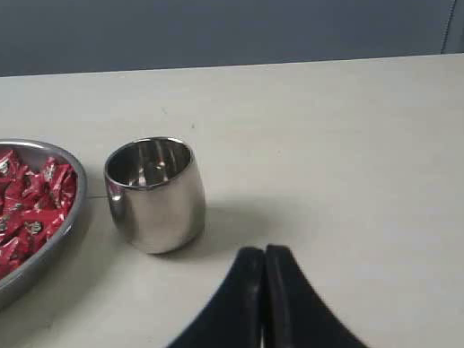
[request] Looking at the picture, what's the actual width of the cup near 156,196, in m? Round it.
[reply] 0.07 metres.
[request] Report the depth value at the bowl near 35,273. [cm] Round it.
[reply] 32 centimetres.
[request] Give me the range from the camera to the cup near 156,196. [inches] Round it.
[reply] 12 inches.
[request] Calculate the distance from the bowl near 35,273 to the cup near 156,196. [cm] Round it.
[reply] 10 centimetres.
